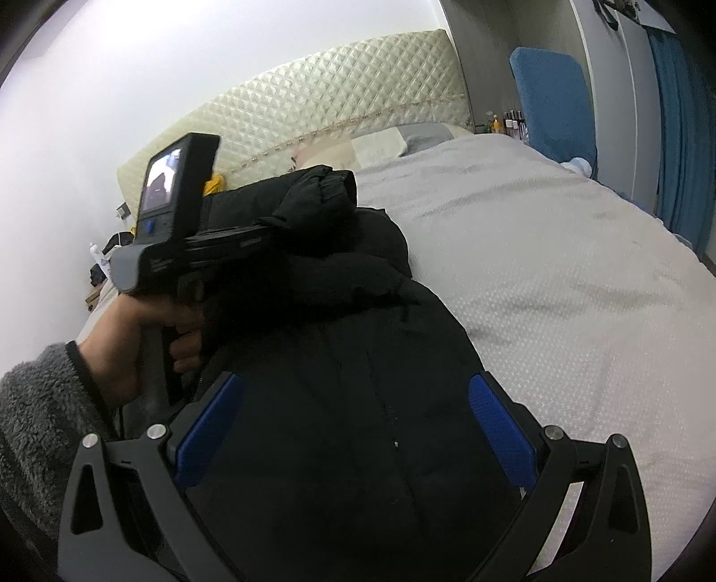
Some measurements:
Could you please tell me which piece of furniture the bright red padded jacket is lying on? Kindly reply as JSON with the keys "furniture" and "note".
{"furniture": "bed", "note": "The padded jacket is black, not bright red."}

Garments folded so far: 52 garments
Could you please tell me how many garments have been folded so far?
So far, 52 garments have been folded.

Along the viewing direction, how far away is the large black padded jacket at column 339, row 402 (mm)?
213 mm

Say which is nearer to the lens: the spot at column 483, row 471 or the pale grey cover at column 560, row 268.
the spot at column 483, row 471

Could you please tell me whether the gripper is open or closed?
It is open.

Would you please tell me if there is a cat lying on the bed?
No, there is no cat to be seen on the bed.

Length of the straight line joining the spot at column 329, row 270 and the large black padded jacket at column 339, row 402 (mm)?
129 mm

